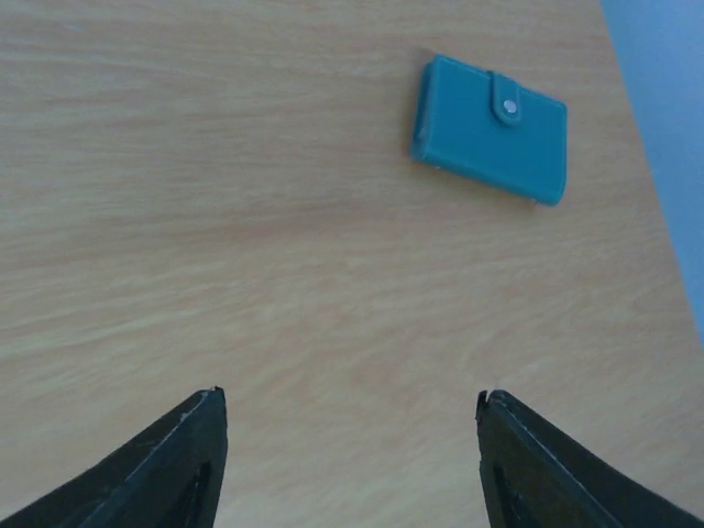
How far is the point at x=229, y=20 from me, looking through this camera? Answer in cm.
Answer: About 24.8 cm.
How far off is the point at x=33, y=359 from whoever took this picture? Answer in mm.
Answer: About 187 mm.
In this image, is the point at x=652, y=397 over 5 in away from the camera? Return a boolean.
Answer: True
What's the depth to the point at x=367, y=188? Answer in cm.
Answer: About 25.8 cm.
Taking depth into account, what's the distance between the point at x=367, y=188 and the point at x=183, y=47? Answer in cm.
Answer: About 12.8 cm.
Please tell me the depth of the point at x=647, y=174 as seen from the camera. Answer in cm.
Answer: About 34.7 cm.
